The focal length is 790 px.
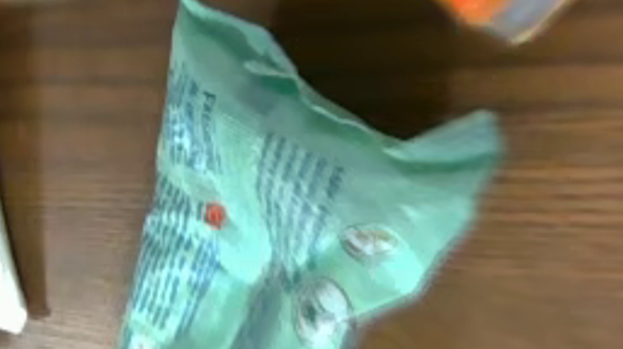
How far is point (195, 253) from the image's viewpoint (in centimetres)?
17.0

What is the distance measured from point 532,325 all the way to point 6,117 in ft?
0.547

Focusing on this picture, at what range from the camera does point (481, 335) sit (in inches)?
6.99

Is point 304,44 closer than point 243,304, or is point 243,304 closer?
point 243,304

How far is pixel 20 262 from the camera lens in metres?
0.251

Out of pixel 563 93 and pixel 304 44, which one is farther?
pixel 304 44

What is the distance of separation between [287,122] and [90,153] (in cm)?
10.0

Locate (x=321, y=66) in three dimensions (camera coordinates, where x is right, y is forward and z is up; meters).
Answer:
(0.002, 0.184, 0.025)

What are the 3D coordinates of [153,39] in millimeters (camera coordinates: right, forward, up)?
(-42, 206, 35)

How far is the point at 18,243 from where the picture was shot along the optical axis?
0.821ft

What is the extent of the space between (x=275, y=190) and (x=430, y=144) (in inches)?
1.16

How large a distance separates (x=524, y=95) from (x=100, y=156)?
0.396 ft

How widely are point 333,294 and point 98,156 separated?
10.7 centimetres

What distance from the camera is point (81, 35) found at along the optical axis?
0.218m

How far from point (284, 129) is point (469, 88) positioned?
0.147 feet

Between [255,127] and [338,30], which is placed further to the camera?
[338,30]

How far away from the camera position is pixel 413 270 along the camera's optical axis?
0.458 feet

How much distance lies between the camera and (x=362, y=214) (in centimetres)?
13.8

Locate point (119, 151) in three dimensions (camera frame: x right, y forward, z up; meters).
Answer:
(-0.054, 0.220, 0.006)

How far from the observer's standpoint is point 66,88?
0.739 ft

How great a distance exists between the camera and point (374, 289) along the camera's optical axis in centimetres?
14.2
